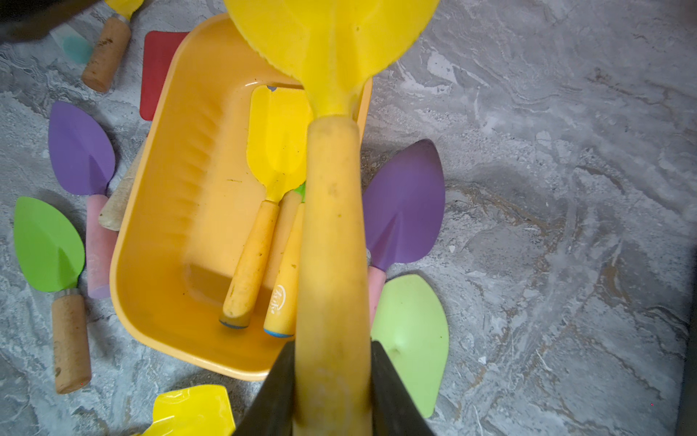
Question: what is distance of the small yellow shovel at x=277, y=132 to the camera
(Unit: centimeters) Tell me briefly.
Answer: Along the camera's viewing axis, the small yellow shovel at x=277, y=132 is 22.9cm out.

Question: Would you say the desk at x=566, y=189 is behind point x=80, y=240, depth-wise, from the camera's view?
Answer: No

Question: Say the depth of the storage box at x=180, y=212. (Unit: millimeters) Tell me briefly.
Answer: Seen from the camera, the storage box at x=180, y=212 lies at a depth of 229mm.

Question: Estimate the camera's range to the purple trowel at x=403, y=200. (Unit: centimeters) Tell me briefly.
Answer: Relative to the camera, the purple trowel at x=403, y=200 sits at a depth of 21.9cm.

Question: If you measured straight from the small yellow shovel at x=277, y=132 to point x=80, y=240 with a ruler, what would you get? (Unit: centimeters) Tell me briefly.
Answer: Taking depth into account, the small yellow shovel at x=277, y=132 and point x=80, y=240 are 24.3cm apart.

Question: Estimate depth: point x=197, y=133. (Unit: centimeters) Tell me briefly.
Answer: The distance from the camera to point x=197, y=133 is 23.0cm.

